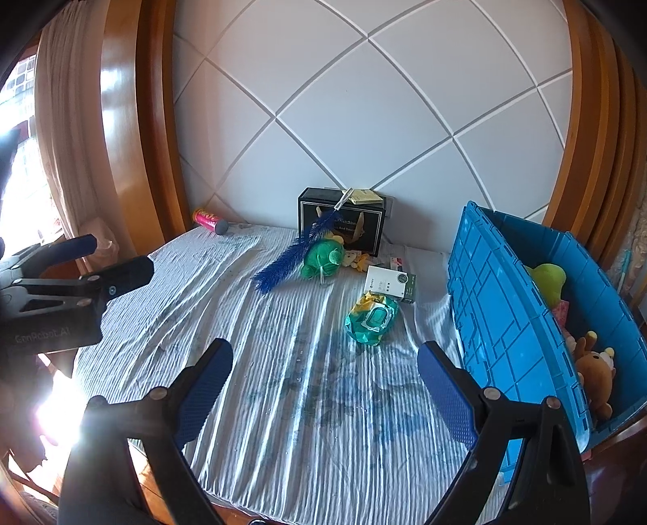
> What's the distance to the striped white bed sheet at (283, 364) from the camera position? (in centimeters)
About 51.8 centimeters
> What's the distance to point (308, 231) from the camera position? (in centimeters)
About 72.1 centimeters
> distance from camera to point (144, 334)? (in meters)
About 0.540 meters
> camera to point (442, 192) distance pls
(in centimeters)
About 76.7 centimeters
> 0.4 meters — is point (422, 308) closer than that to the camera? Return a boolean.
False
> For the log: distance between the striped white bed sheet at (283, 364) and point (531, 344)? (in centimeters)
About 47.4 centimeters
